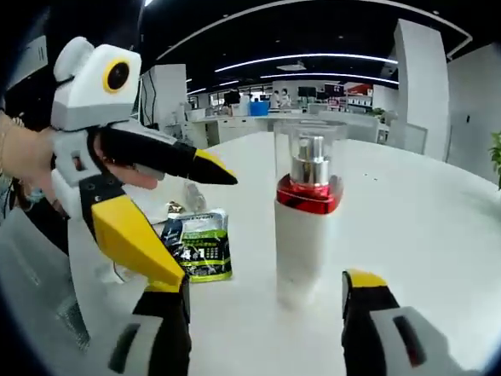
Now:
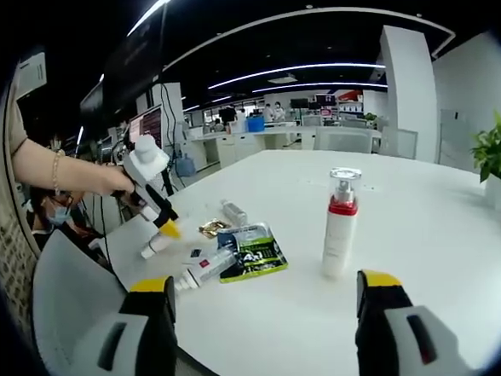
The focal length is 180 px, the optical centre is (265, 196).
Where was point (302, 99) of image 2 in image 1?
[309, 87]
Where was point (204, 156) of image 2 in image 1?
[205, 139]
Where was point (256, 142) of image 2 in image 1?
[256, 126]
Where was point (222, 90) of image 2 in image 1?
[230, 74]
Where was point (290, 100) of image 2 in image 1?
[298, 88]
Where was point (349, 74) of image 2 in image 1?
[360, 67]
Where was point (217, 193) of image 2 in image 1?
hidden
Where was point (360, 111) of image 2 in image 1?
[369, 105]
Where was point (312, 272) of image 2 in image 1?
[264, 291]
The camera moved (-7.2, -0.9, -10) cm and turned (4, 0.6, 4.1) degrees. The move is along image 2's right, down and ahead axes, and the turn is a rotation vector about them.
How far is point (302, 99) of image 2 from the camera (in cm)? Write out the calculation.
In image 1: (309, 87)
Lens distortion: too large to triangulate
Depth by eye ≈ 484.7 cm
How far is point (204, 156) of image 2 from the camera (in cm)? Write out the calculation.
In image 1: (205, 139)
Lens distortion: small
Corrected for the turn = (205, 139) rotated by (-4, -0.6, -4.1) degrees = (201, 157)
Parallax in x = 201 - 204 = -3 px, too small to triangulate
Depth by eye ≈ 383.1 cm
